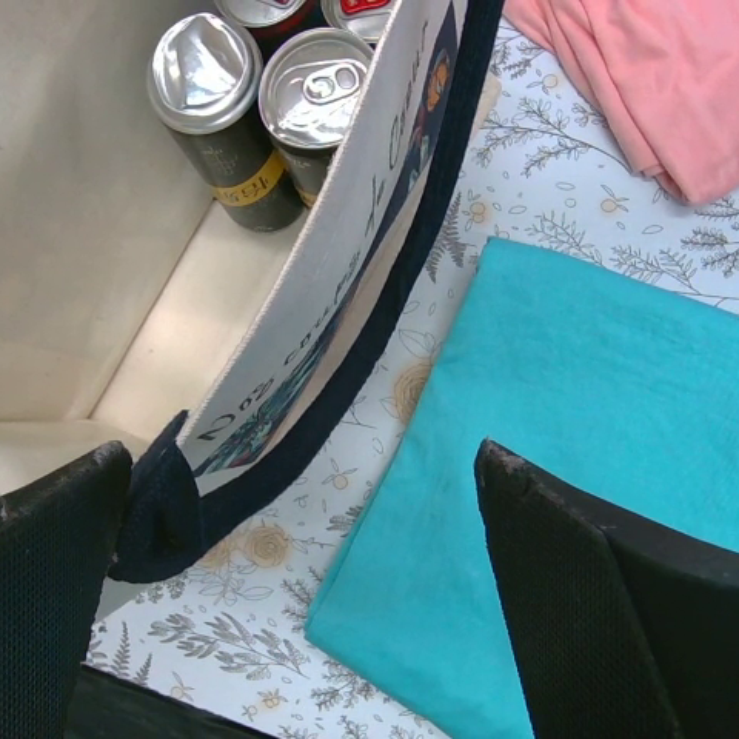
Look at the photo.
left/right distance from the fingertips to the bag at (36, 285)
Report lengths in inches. Approximately 5.5 in left.
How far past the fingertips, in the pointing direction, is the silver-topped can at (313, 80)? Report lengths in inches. Roughly 7.2 in.
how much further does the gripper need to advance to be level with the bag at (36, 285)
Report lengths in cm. 15.7 cm along the approach axis.
